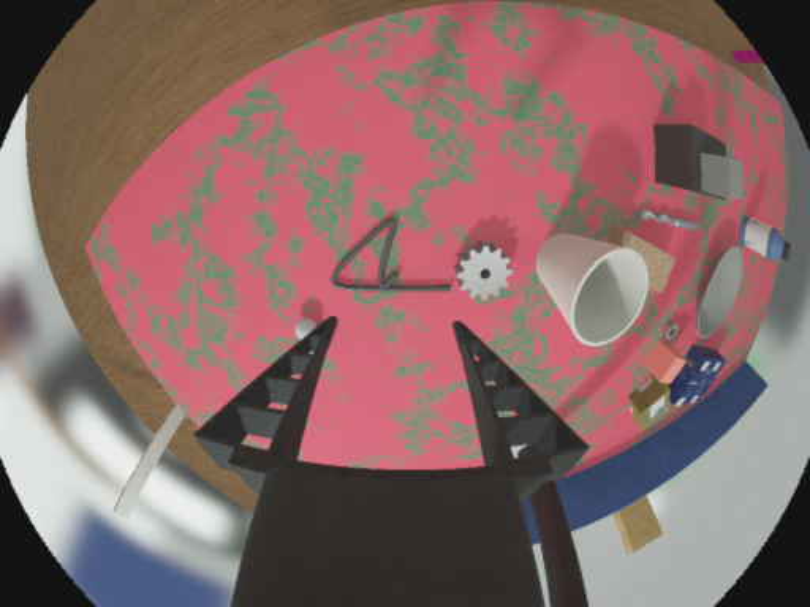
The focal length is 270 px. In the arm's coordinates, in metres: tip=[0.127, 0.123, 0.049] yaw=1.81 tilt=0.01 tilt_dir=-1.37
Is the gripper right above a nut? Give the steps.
Nut: pixel (669, 329)
Where the gripper would land: (399, 259)
Offset right in the picture ≈ 0.399 m
Offset up in the picture ≈ -0.062 m
Picture right, in the arm's axes = (cos(yaw), sin(yaw)) = (cos(1.81), sin(1.81)) = (-0.237, 0.972)
Picture up, in the arm's axes = (-sin(yaw), cos(yaw)) = (-0.972, -0.237)
Move = offset right * picture right + offset up * picture up = 0.399 * (-0.237, 0.972) + (-0.062) * (-0.972, -0.237) = (-0.034, 0.403) m
Goal = tip + move = (0.127, 0.123) + (-0.034, 0.403) = (0.093, 0.526) m
Distance to move = sqrt((-0.034)^2 + 0.403^2) = 0.404 m
Lined up (within 0.02 m)? 0.404 >= 0.02, so no
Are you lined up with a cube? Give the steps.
Cube: pixel (665, 362)
Where the gripper would land: (399, 259)
Offset right in the picture ≈ 0.399 m
Offset up in the picture ≈ -0.108 m
Picture right, in the arm's axes = (cos(yaw), sin(yaw)) = (cos(1.81), sin(1.81)) = (-0.237, 0.972)
Picture up, in the arm's axes = (-sin(yaw), cos(yaw)) = (-0.972, -0.237)
Move = offset right * picture right + offset up * picture up = 0.399 * (-0.237, 0.972) + (-0.108) * (-0.972, -0.237) = (0.010, 0.413) m
Goal = tip + move = (0.127, 0.123) + (0.010, 0.413) = (0.137, 0.536) m
Distance to move = sqrt(0.010^2 + 0.413^2) = 0.413 m
Lined up (within 0.02 m)? 0.413 >= 0.02, so no
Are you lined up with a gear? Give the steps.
Gear: pixel (480, 263)
Where the gripper would land: (399, 259)
Offset right in the picture ≈ 0.067 m
Offset up in the picture ≈ 0.007 m
Picture right, in the arm's axes = (cos(yaw), sin(yaw)) = (cos(1.81), sin(1.81)) = (-0.237, 0.972)
Picture up, in the arm's axes = (-sin(yaw), cos(yaw)) = (-0.972, -0.237)
Move = offset right * picture right + offset up * picture up = 0.067 * (-0.237, 0.972) + 0.007 * (-0.972, -0.237) = (-0.023, 0.063) m
Goal = tip + move = (0.127, 0.123) + (-0.023, 0.063) = (0.104, 0.186) m
Distance to move = sqrt((-0.023)^2 + 0.063^2) = 0.067 m
Lined up (within 0.02 m)? 0.067 >= 0.02, so no
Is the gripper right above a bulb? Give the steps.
Bulb: pixel (304, 328)
Where the gripper would land: (399, 259)
Offset right in the picture ≈ -0.088 m
Offset up in the picture ≈ -0.064 m
Picture right, in the arm's axes = (cos(yaw), sin(yaw)) = (cos(1.81), sin(1.81)) = (-0.237, 0.972)
Picture up, in the arm's axes = (-sin(yaw), cos(yaw)) = (-0.972, -0.237)
Move = offset right * picture right + offset up * picture up = -0.088 * (-0.237, 0.972) + (-0.064) * (-0.972, -0.237) = (0.083, -0.070) m
Goal = tip + move = (0.127, 0.123) + (0.083, -0.070) = (0.210, 0.053) m
Distance to move = sqrt(0.083^2 + (-0.070)^2) = 0.109 m
Lined up (within 0.02 m)? 0.109 >= 0.02, so no
